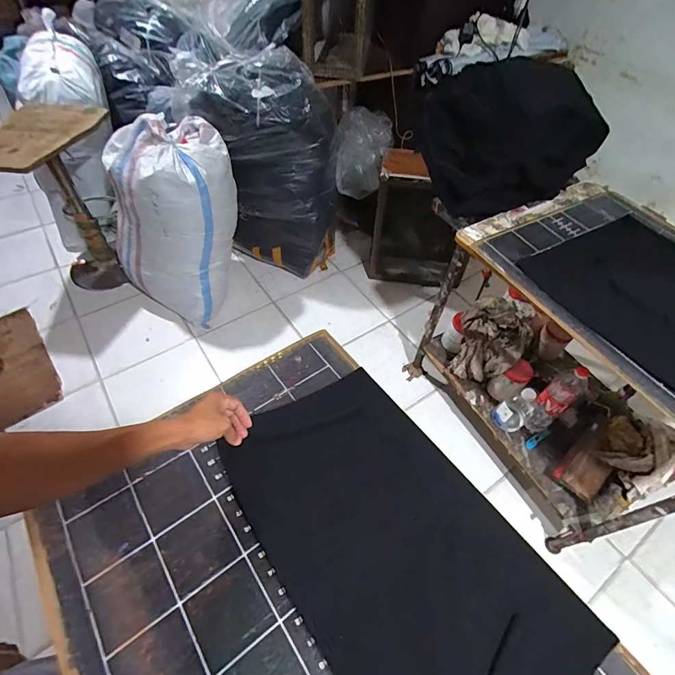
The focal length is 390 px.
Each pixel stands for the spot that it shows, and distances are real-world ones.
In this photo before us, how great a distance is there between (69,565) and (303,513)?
0.345m

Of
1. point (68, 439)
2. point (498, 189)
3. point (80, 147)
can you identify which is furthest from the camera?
point (80, 147)

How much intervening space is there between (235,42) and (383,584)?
2.184 meters

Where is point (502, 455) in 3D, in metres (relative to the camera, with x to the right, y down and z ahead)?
(0.625, 0.448, 1.467)

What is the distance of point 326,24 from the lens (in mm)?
1620

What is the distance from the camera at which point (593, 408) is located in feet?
4.430

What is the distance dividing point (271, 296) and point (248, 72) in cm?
94.7

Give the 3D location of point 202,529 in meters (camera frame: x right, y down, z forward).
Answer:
(-0.209, 0.296, 0.597)

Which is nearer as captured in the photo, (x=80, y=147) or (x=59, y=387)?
(x=59, y=387)

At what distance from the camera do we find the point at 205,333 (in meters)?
1.818

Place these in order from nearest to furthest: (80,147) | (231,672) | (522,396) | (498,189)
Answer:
1. (231,672)
2. (498,189)
3. (522,396)
4. (80,147)

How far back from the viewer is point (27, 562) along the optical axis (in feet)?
4.187

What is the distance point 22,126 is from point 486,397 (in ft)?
8.654

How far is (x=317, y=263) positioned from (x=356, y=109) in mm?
815

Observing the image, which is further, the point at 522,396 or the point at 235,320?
the point at 235,320

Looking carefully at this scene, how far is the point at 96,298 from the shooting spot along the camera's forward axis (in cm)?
204.3

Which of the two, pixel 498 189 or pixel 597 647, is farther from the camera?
pixel 498 189

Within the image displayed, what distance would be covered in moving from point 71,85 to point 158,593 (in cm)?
246.3

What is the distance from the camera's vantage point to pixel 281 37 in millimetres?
1663

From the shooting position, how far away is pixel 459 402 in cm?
160.7

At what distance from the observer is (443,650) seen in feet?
1.684

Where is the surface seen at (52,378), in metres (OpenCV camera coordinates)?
(-1.237, 0.177, 1.677)

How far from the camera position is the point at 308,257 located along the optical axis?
200.8cm
